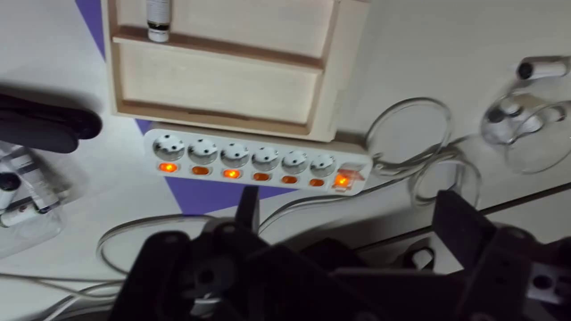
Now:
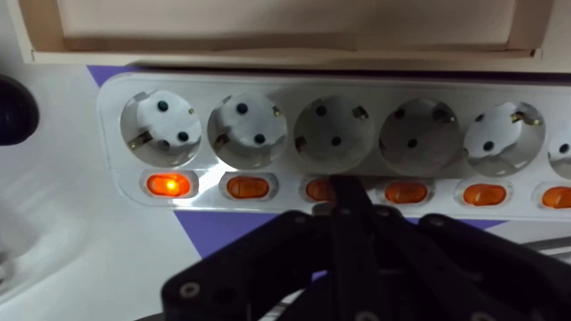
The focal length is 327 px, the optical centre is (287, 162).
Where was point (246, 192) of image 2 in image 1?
[200, 172]
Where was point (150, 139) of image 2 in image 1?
[160, 147]
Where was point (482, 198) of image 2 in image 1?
[288, 180]
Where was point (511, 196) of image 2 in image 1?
[299, 180]
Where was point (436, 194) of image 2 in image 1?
[272, 178]
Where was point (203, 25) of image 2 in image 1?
[186, 103]
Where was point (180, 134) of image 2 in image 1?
[172, 147]
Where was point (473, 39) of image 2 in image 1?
[294, 121]
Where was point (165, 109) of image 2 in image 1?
[168, 137]
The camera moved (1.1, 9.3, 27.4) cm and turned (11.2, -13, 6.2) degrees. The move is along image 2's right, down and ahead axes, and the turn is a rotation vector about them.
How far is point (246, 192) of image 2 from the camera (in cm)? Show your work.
Match in image 1: (200, 172)
Lens distortion: small
Without the rotation = (200, 172) rotated by (-11.2, 13, -6.2) degrees = (280, 241)
Parallax in y = 241 - 192 = 49 px
Pixels from centre = 241 - 162 = 79 px
Depth = (focal length * move down - pixels from centre * move ahead) / parallax = (327 * 9.3 - 79 * 27.4) / 49 = (3041.1 - 2164.6) / 49 = 876.5 / 49 = 17.9 cm
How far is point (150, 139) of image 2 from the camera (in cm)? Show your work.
Match in image 1: (160, 147)
Lens distortion: small
Without the rotation = (160, 147) rotated by (-11.2, 13, -6.2) degrees = (241, 220)
Parallax in x = 241 - 150 = 91 px
Pixels from centre = 241 - 287 = -46 px
Depth = (focal length * move right - pixels from centre * move ahead) / parallax = (327 * 1.1 - (-46) * 27.4) / 91 = (359.7 - (-1260.4)) / 91 = 1620.1 / 91 = 17.8 cm
